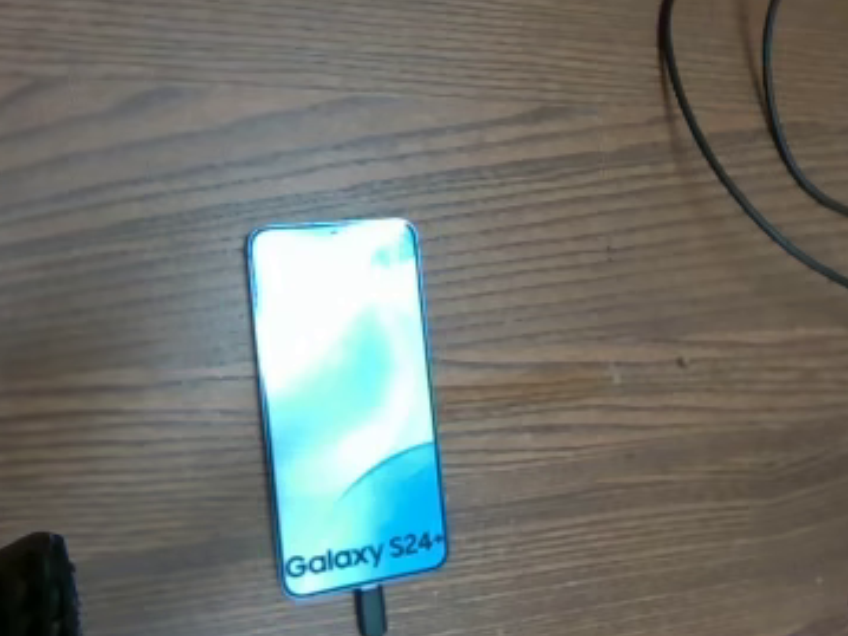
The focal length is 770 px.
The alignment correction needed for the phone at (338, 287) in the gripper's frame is 4.8 centimeters left and 7.0 centimeters down.
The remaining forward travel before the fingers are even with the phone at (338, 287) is 23.5 centimeters.
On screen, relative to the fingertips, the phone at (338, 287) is higher.
